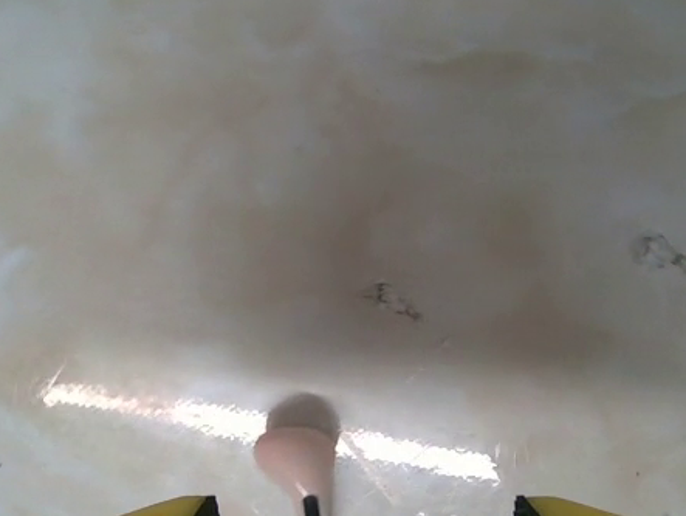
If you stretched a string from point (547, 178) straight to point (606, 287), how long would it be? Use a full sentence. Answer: Point (606, 287) lies at a distance from point (547, 178) of about 2.5 cm.
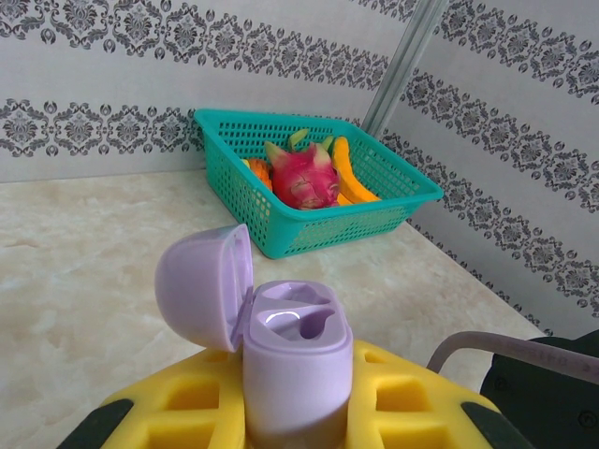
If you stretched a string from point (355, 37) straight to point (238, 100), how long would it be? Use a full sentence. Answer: Point (238, 100) lies at a distance from point (355, 37) of about 24.6 cm.
